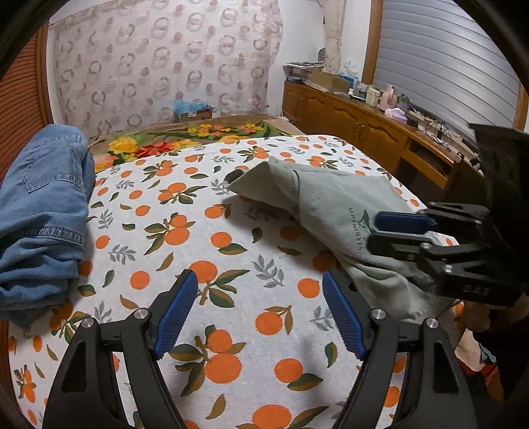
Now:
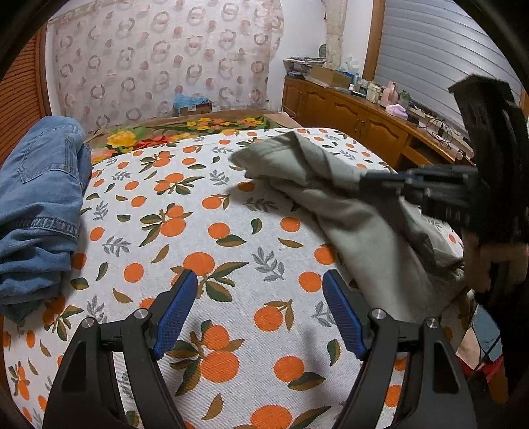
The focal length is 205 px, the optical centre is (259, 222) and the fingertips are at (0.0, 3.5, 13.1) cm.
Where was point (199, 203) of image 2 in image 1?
[201, 212]
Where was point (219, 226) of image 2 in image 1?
[221, 235]
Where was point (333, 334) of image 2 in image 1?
[330, 338]
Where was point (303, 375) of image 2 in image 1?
[301, 376]
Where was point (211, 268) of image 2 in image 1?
[214, 276]
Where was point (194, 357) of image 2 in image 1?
[199, 360]
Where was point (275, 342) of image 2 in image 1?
[274, 345]
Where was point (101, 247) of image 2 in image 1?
[108, 256]
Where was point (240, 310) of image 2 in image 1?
[242, 315]
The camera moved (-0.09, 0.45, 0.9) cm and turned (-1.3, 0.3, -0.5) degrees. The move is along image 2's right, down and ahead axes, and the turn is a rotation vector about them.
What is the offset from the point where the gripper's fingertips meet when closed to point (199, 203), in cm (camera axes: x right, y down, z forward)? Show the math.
Match in image 1: (201, 212)
Lens distortion: small
Without the rotation = (201, 212) rotated by (1.3, -0.3, 0.5) degrees = (200, 207)
Disparity in y = 207 - 203 = 4 px, too small to triangulate
Depth by eye ≈ 22.6 cm
Right of the camera ≈ -6.9 cm
Down from the camera ≈ -2.3 cm
Offset = (right, down, depth) - fingertips = (-6.9, -2.3, 22.6) - (0.0, 3.5, 13.1) = (-6.9, -5.8, 9.5) cm
Would the fingertips close on that exact spot? no
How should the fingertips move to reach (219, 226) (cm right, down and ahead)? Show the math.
Match in image 1: (221, 235)
Lens distortion: small
Without the rotation = (221, 235) rotated by (1.3, -0.3, 0.5) degrees = (220, 230)
Disparity in y = 230 - 226 = 4 px, too small to triangulate
Depth by eye ≈ 20.5 cm
Right of the camera = (x - centre x) * depth / focal length = (219 - 259) * 20.5 / 205 = -4.0 cm
Down from the camera = (y - centre y) * depth / focal length = (226 - 222) * 20.5 / 205 = 0.4 cm
Offset = (right, down, depth) - fingertips = (-4.0, 0.4, 20.5) - (0.0, 3.5, 13.1) = (-4.0, -3.1, 7.4) cm
Would the fingertips close on that exact spot? no
